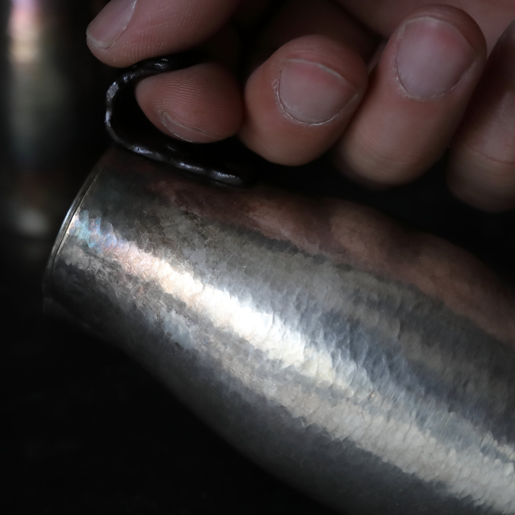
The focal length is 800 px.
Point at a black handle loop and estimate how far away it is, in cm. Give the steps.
Position in the image: (167, 147)
Edge pixels: (112, 84), (249, 185)
Span in the image = √((249 − 112)² + (185 − 84)²) = 170 px
Real span ≈ 2.5 cm
Distance from the camera = focal length × real span ÷ span in the image = 800 × 2.5 ÷ 170 = 11.8 cm
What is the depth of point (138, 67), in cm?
11.3
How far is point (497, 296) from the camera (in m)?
0.11
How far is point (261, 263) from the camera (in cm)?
10.7
